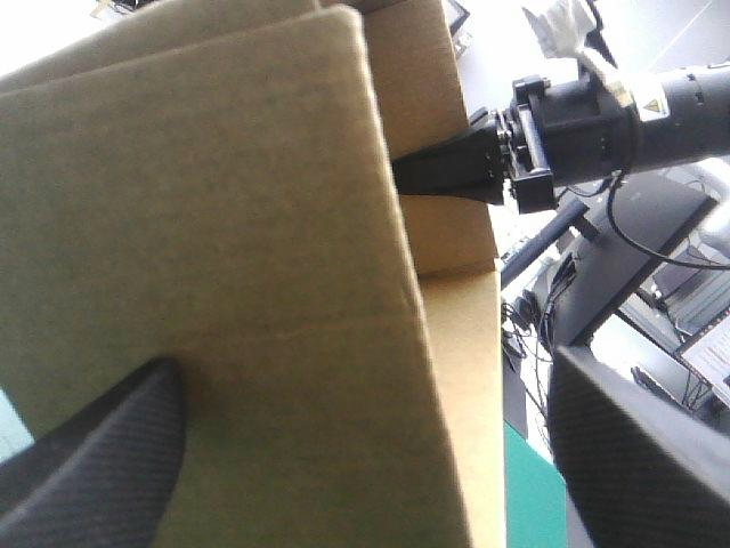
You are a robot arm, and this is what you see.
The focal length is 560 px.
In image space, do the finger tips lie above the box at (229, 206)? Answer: no
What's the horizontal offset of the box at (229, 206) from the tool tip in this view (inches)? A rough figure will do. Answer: 1 to the left
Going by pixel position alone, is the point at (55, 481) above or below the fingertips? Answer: below
